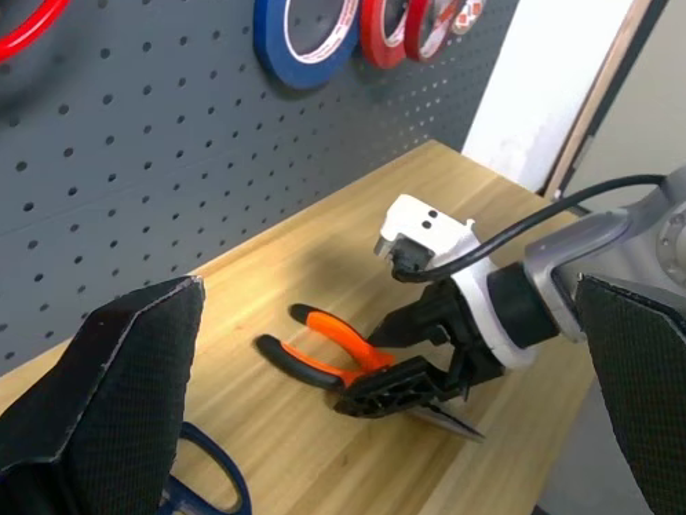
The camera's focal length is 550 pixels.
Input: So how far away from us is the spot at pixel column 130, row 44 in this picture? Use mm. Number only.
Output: 269
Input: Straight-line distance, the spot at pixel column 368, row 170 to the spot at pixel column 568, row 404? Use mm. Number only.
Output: 300
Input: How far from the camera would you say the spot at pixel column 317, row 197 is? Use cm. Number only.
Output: 52
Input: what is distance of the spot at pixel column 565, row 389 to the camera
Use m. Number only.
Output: 0.43
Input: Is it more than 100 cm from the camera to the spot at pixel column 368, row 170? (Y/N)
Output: N
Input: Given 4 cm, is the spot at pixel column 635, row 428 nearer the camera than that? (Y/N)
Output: N
